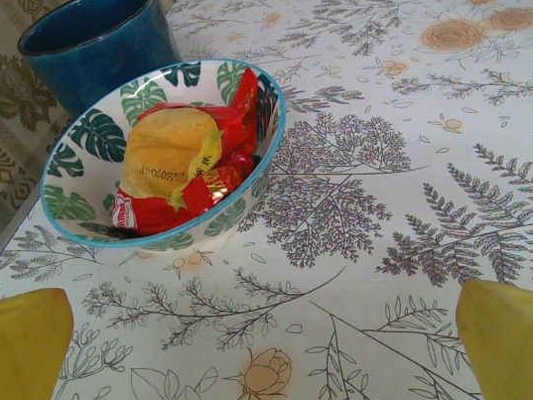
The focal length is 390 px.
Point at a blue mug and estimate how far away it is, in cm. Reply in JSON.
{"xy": [105, 38], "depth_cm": 20.9}
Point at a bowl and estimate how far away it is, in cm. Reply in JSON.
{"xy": [83, 168], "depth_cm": 20.4}
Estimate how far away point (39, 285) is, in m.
0.212
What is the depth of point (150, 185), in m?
0.181
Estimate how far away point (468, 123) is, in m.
0.213
